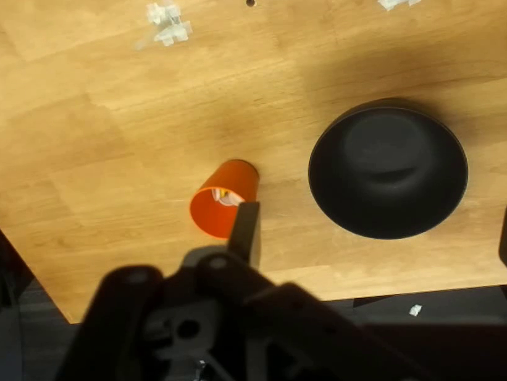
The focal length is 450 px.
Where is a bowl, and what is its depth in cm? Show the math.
Location: (388, 169)
Edge pixels: (324, 131), (452, 213)
Apparent size = sqrt((452 - 324)^2 + (213 - 131)^2) = 152 px
True size: about 17.1 cm
Distance = focal length * true size / apparent size = 450 * 17.1 / 152 = 50.6 cm
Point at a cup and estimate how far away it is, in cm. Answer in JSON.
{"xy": [215, 213], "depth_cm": 58.0}
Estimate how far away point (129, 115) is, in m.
0.583
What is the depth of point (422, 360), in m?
0.083
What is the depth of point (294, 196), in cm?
60.7
